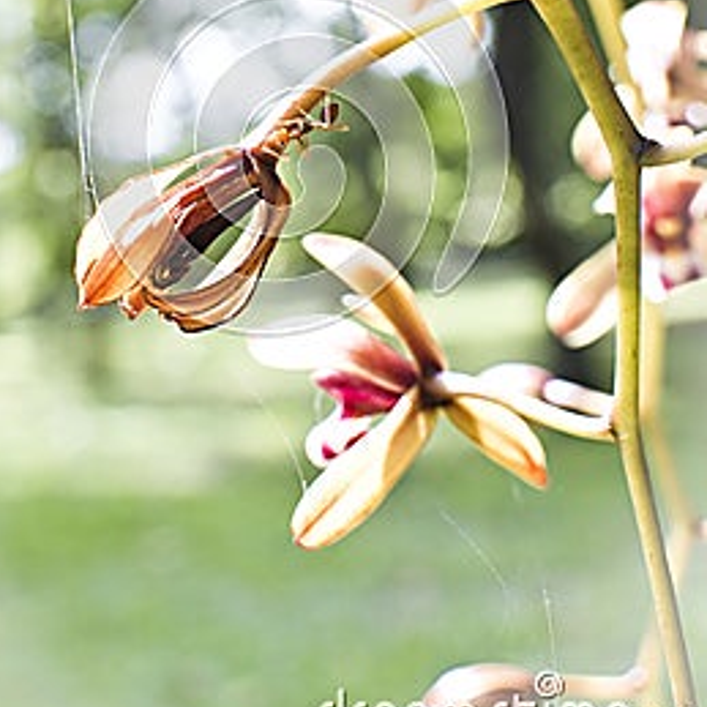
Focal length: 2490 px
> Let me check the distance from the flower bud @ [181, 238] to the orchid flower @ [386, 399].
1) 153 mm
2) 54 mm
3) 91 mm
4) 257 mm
2
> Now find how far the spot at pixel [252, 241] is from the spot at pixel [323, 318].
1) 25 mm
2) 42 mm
2
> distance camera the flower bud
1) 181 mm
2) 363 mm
2
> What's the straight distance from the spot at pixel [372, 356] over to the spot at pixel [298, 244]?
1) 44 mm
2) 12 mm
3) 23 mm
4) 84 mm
3
